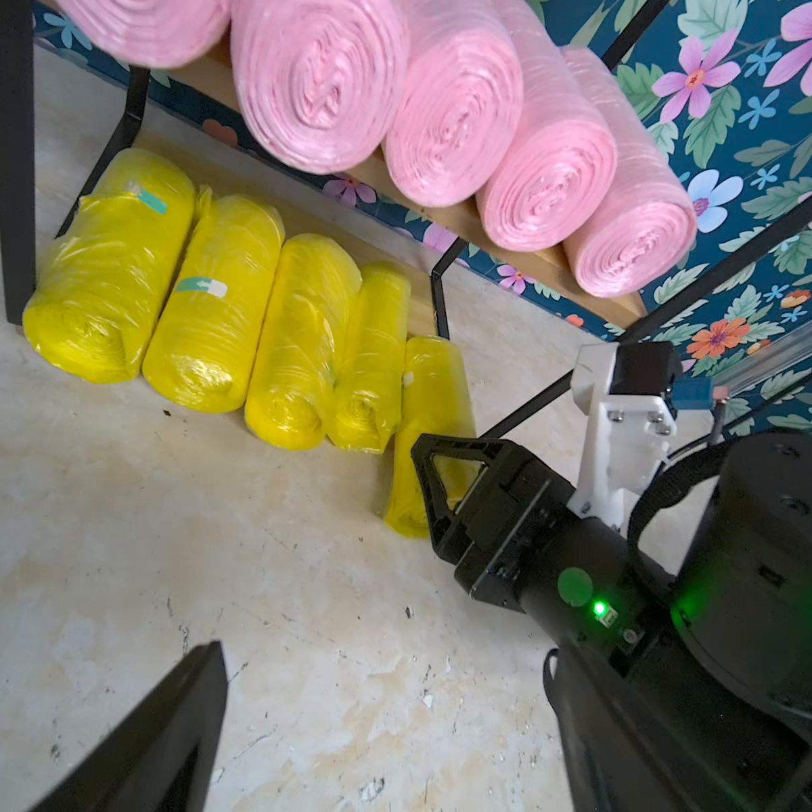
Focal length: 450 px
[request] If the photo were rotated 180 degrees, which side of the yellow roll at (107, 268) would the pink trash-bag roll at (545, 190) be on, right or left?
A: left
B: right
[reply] A: left
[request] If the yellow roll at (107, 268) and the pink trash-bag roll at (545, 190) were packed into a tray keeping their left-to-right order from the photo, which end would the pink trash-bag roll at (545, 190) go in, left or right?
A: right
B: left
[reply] A: right
